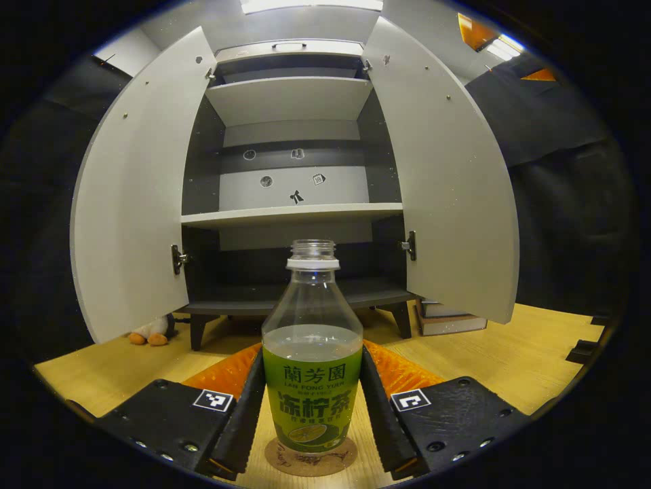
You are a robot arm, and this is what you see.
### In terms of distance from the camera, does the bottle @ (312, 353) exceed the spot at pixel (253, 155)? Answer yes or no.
no

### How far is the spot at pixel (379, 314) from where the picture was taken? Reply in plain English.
The camera is separated from the spot at pixel (379, 314) by 57.3 centimetres.

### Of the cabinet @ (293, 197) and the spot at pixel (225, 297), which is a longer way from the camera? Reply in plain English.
Depth comparison of the cabinet @ (293, 197) and the spot at pixel (225, 297): the farther is the cabinet @ (293, 197).

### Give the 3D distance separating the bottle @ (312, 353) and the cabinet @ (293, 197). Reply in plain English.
The actual distance between the bottle @ (312, 353) and the cabinet @ (293, 197) is close to 58.4 centimetres.

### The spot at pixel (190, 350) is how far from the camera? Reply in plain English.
Seen from the camera, the spot at pixel (190, 350) lies at a depth of 35.5 centimetres.

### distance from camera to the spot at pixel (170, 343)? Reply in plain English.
The distance between the lens and the spot at pixel (170, 343) is 36.6 centimetres.

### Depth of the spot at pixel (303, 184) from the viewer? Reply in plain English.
Along the camera's viewing axis, the spot at pixel (303, 184) is 63.2 centimetres out.

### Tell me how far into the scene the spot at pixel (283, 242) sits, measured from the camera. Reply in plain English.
The camera sees the spot at pixel (283, 242) at a depth of 59.3 centimetres.

